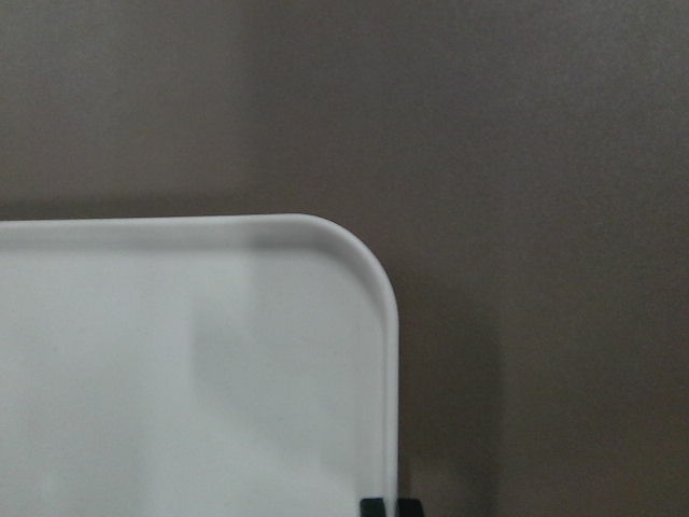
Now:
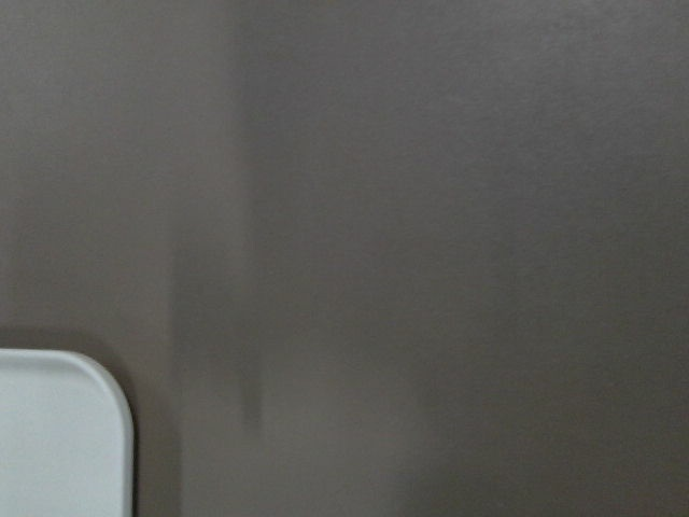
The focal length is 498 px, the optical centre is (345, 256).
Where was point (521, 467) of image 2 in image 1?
out of view
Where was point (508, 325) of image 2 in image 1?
out of view
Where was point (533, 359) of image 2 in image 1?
out of view
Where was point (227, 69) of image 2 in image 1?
out of view
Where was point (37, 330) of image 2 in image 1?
[268, 207]
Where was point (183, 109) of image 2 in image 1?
out of view
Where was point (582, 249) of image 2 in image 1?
out of view
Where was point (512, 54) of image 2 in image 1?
out of view
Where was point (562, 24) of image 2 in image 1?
out of view
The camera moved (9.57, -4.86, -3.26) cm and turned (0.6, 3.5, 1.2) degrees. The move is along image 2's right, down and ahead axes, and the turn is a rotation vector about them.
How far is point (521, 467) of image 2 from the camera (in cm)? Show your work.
In image 1: out of view, so can't triangulate
Depth by eye ≈ 17.0 cm
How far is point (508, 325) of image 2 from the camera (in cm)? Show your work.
In image 1: out of view, so can't triangulate
Depth by eye ≈ 17.2 cm
